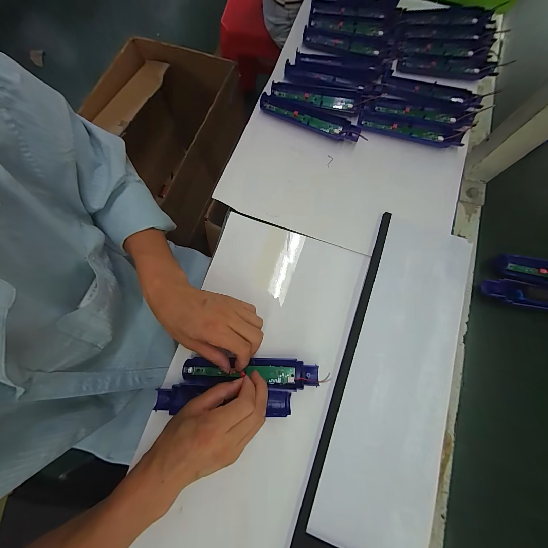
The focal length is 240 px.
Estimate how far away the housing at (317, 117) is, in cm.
41.0
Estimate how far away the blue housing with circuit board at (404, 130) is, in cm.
40.2
